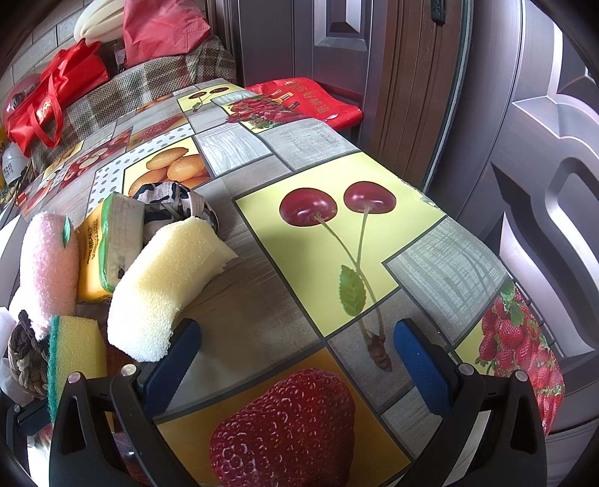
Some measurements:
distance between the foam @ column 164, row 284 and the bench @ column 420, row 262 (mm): 136
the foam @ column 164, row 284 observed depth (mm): 75
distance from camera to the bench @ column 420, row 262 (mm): 128
